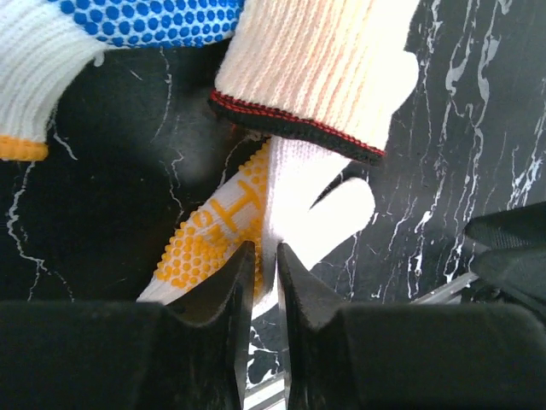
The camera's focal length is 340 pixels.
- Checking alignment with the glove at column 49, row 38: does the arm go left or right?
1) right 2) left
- 2) left
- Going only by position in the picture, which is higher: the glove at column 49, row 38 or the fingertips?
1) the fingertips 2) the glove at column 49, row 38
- 2) the glove at column 49, row 38
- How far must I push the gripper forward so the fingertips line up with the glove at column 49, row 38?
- 1.1 centimetres
